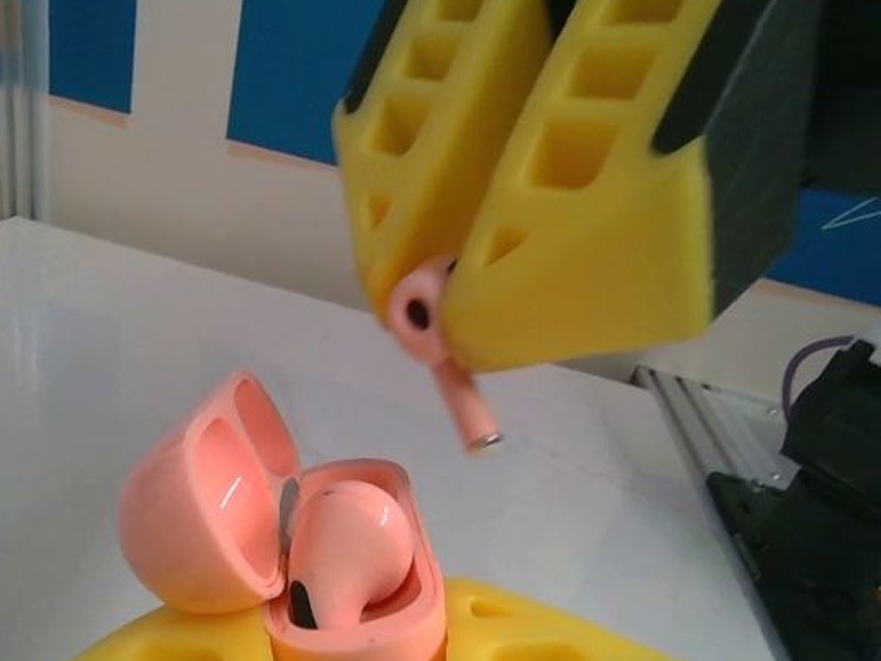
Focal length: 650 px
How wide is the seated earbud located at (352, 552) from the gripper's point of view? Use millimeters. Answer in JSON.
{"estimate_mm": 14}

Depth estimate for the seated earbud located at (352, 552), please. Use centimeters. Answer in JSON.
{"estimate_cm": 7.1}

